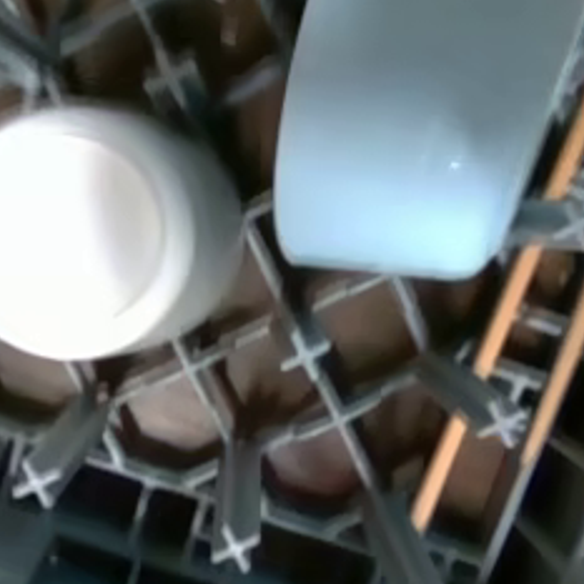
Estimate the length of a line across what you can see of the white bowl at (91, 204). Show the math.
Real size ≈ 5.5 cm
Edges: (91, 109), (91, 357)
Size in the image = 357 - 109 = 248 px
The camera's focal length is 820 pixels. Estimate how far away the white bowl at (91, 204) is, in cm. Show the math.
Depth = focal length * real size / size in the image = 820 * 5.5 / 248 = 18.2 cm
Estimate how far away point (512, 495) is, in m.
0.286
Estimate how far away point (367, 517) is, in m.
0.276
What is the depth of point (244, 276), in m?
0.280
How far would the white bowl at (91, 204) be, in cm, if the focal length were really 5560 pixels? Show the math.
Depth = focal length * real size / size in the image = 5560 * 5.5 / 248 = 123.3 cm
